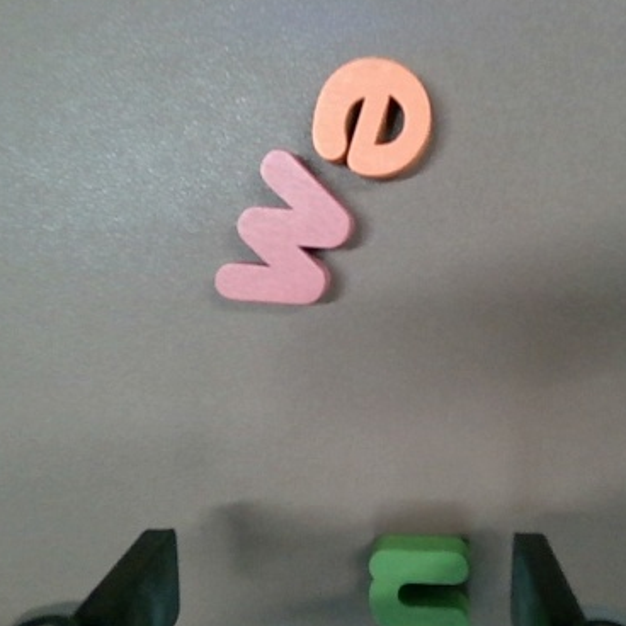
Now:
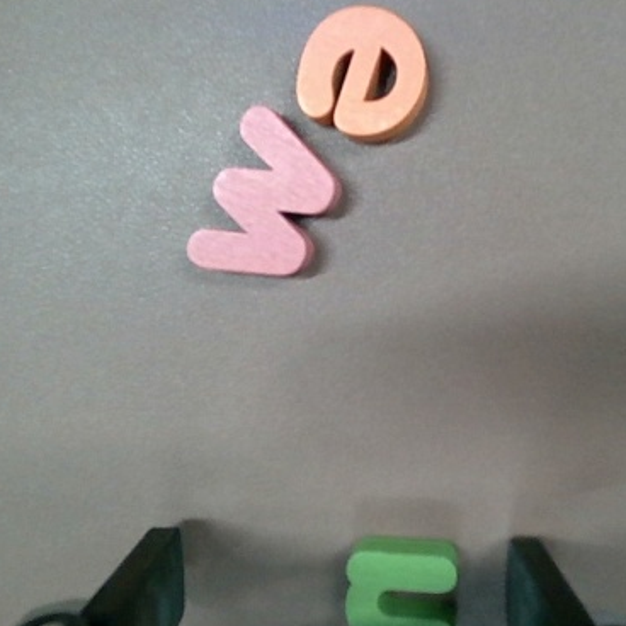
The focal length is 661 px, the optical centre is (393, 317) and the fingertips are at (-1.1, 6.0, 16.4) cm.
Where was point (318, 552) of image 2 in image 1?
[342, 549]
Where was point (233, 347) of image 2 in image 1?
[259, 368]
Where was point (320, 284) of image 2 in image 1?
[338, 309]
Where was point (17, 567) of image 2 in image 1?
[63, 572]
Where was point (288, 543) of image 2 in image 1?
[314, 541]
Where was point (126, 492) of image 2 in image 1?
[163, 502]
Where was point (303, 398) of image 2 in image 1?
[324, 412]
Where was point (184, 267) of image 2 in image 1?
[210, 296]
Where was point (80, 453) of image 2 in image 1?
[118, 467]
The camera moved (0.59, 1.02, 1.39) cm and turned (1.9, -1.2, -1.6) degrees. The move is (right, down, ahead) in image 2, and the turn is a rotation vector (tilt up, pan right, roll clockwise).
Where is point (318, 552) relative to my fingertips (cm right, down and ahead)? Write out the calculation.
Match in image 1: (342, 549)
Lens distortion: small
With the camera's turn undone = (342, 549) rotated by (-1.9, 1.2, 1.6) degrees = (349, 572)
Disparity in x = 349 - 318 = 31 px
Pixels from centre = 349 - 393 = -44 px
Depth = (focal length * move right - pixels from centre * move ahead) / disparity = (661 * 0.59 - (-44) * 1.39) / 31 = (389.99 - (-61.16)) / 31 = 451.15 / 31 = 14.6 cm
Right of the camera = (x - centre x) * depth / focal length = (318 - 393) * 14.6 / 661 = -1.7 cm
Down from the camera = (y - centre y) * depth / focal length = (552 - 317) * 14.6 / 661 = 5.2 cm
Offset = (right, down, depth) - fingertips = (-1.7, 5.2, 14.6) - (-1.1, 6.0, 16.4) = (-0.6, -0.8, -1.8) cm
Between the fingers? maybe
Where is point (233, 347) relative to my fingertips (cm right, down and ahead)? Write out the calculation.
Match in image 1: (259, 368)
Lens distortion: small
With the camera's turn undone = (259, 368) rotated by (-1.9, 1.2, 1.6) degrees = (271, 386)
Disparity in y = 386 - 347 = 39 px
Pixels from centre = 386 - 317 = 69 px
Depth = (focal length * move down - pixels from centre * move ahead) / disparity = (661 * 1.02 - 69 * 1.39) / 39 = (674.22 - 95.91) / 39 = 578.31 / 39 = 14.8 cm
Right of the camera = (x - centre x) * depth / focal length = (233 - 393) * 14.8 / 661 = -3.6 cm
Down from the camera = (y - centre y) * depth / focal length = (347 - 317) * 14.8 / 661 = 0.7 cm
Offset = (right, down, depth) - fingertips = (-3.6, 0.7, 14.8) - (-1.1, 6.0, 16.4) = (-2.5, -5.3, -1.6) cm
Between the fingers? no
